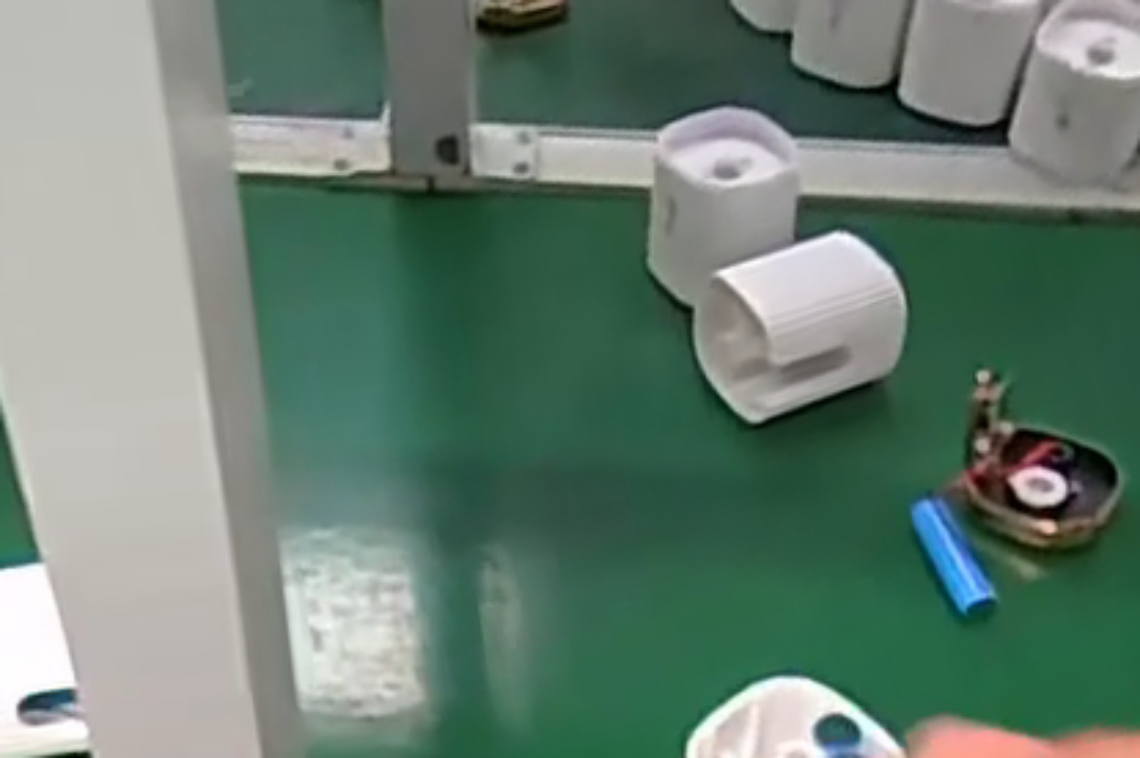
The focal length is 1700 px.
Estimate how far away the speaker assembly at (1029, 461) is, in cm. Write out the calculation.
Edges: (970, 395), (1119, 503)
Actual size ≈ 6.8 cm
Size in pixels = √((1119 - 970)² + (503 - 395)²) = 184 px
Distance from the camera = focal length · actual size / size in pixels = 1700 · 6.8 / 184 = 62.8 cm
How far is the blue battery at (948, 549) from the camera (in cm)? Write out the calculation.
Edges: (920, 498), (980, 612)
Actual size ≈ 4.6 cm
Size in pixels = √((980 - 920)² + (612 - 498)²) = 129 px
Distance from the camera = focal length · actual size / size in pixels = 1700 · 4.6 / 129 = 60.6 cm
